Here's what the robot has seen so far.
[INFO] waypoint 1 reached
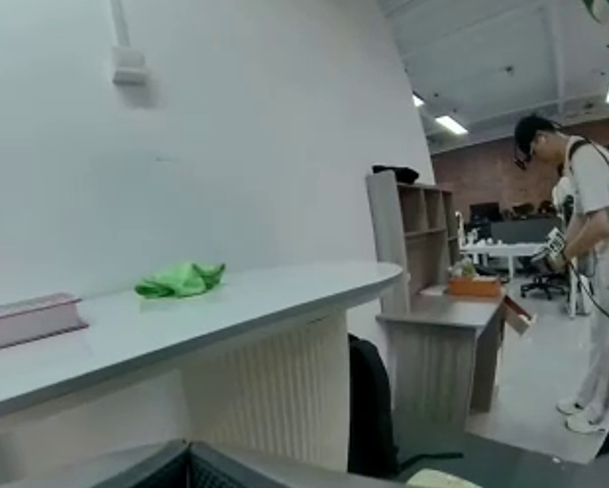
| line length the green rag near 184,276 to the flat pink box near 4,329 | 0.236 m |
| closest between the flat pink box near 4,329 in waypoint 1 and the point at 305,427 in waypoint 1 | the flat pink box near 4,329 in waypoint 1 |
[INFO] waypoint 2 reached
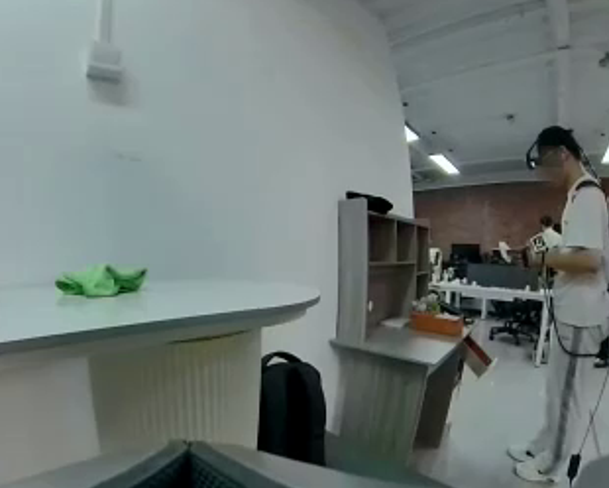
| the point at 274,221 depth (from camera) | 1.021 m |
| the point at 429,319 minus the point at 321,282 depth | 0.301 m |
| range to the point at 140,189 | 0.659 m |
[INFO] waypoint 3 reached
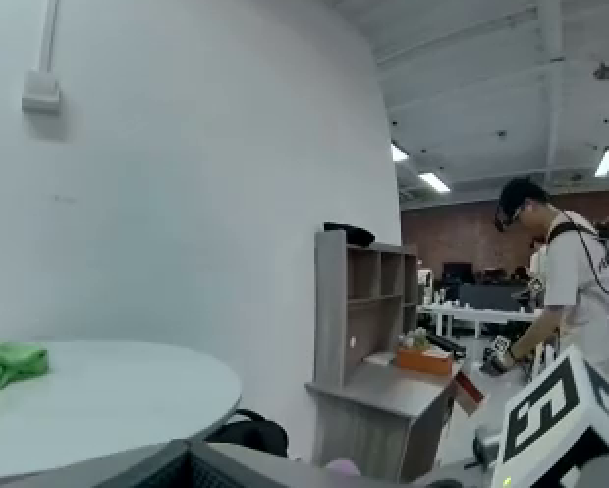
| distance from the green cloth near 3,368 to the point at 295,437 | 1.131 m |
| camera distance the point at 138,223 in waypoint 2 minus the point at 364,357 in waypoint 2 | -0.618 m |
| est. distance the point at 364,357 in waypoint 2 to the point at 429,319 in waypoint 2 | 0.461 m |
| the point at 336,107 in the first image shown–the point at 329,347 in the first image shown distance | 1.122 m |
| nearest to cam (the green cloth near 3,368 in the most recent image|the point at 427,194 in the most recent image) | the green cloth near 3,368 in the most recent image |
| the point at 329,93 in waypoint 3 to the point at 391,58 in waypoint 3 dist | 1.343 m |
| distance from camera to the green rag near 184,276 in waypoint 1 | 0.375 m |
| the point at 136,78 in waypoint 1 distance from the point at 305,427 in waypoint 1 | 0.823 m |
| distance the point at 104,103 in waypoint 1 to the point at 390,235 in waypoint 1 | 1.122 m |
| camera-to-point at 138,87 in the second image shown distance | 0.669 m |
